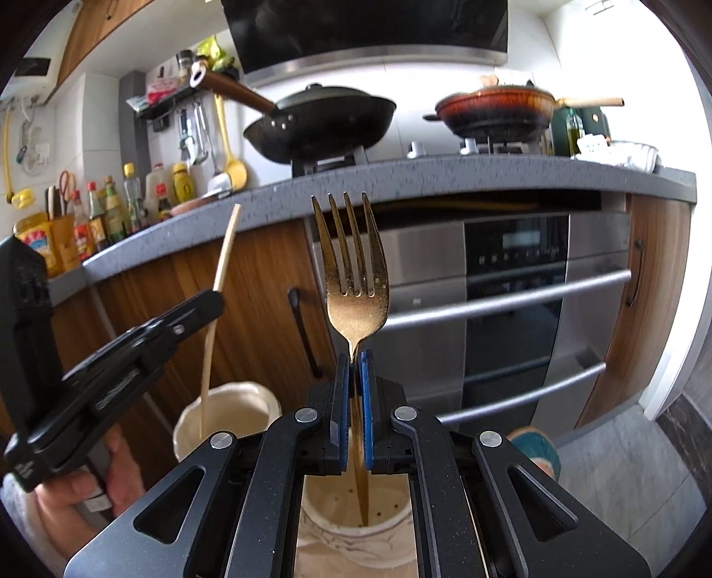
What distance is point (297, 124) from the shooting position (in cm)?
42.6

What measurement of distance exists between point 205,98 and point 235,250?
770 millimetres

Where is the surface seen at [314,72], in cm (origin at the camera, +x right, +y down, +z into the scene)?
(-13.5, -72.5, 67.5)

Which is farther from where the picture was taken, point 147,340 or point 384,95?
point 384,95

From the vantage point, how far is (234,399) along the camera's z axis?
17.9 cm

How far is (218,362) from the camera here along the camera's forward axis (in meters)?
0.416

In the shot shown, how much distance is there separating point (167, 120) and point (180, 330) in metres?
1.076

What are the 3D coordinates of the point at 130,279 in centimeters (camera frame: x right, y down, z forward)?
(-39.3, -2.4, 35.7)

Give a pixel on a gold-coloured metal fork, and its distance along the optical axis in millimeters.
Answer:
(358, 313), 140 millimeters

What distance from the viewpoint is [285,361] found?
0.411 meters

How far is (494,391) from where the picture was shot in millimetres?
454

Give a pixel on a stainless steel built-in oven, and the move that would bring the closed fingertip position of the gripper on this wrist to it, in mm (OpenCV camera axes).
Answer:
[512,303], offset (208, -24, 195)

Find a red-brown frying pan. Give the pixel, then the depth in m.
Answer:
(499, 107), 0.415 m

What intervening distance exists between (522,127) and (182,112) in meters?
1.033

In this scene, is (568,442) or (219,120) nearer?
(568,442)

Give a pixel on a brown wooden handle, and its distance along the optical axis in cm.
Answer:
[239, 92], 29.2 cm

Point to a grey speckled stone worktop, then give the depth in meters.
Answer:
(445, 178), 0.282 meters

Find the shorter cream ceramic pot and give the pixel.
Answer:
(356, 520)

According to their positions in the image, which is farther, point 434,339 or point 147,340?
point 434,339

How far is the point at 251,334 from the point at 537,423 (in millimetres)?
653

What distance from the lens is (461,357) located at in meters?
0.413

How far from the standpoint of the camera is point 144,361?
86 mm

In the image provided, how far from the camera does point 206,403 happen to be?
16.7 centimetres
